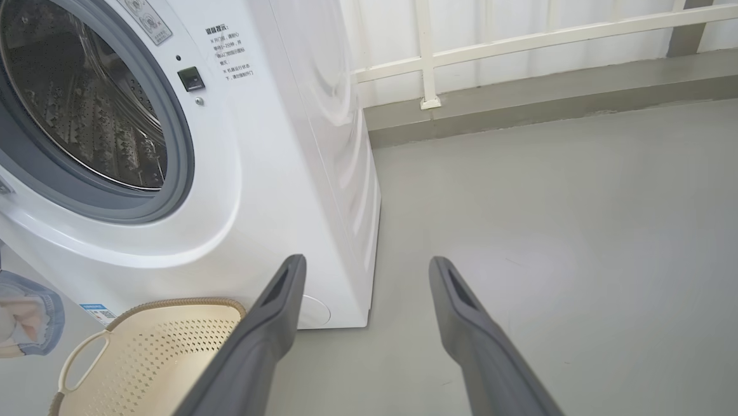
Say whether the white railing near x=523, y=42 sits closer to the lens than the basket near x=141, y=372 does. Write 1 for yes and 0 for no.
0
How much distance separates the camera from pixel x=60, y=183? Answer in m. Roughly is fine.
Somewhere near 0.42 m.
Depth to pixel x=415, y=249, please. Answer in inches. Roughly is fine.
It's roughly 26 in from the lens.
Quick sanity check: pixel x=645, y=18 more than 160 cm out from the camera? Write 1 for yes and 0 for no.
0
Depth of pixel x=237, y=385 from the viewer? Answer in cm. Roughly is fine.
About 6 cm from the camera.
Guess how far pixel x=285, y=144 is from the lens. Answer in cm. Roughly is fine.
It's about 32 cm away.
